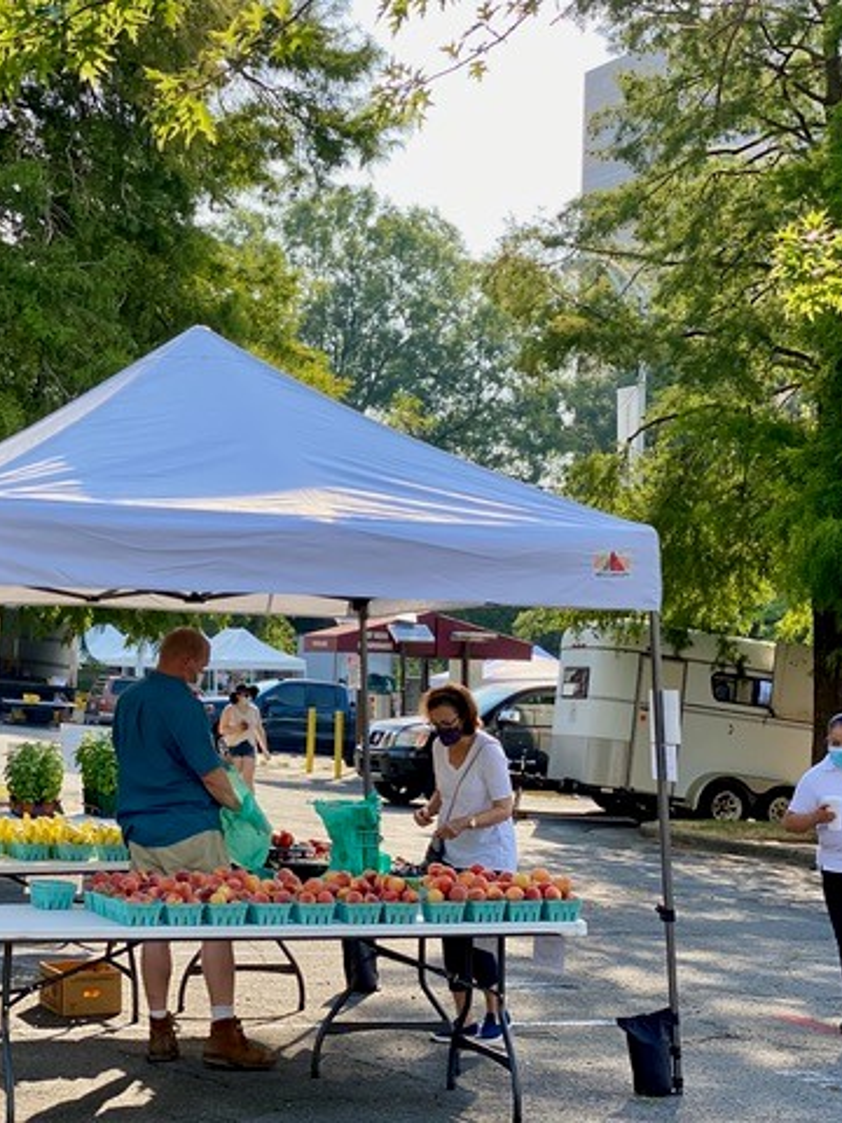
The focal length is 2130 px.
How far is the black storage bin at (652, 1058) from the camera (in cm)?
942.2
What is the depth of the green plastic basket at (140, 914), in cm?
862.5
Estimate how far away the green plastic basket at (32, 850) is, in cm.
1142.2
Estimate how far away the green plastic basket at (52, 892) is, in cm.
921.9
